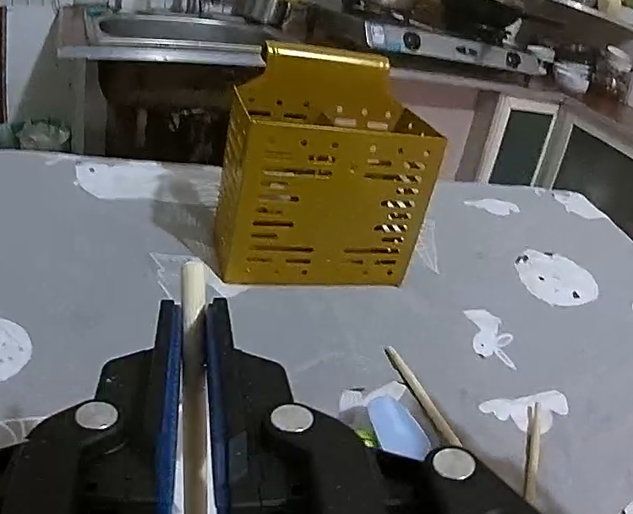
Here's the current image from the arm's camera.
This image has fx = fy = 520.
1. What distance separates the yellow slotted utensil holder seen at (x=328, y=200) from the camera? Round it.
Approximately 37 centimetres
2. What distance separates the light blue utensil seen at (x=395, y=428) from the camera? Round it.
Approximately 28 centimetres
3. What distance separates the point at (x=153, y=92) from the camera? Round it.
Approximately 107 centimetres
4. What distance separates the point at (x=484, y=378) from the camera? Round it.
Approximately 36 centimetres
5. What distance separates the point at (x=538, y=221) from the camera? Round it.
Approximately 60 centimetres
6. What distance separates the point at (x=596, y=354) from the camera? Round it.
Approximately 41 centimetres
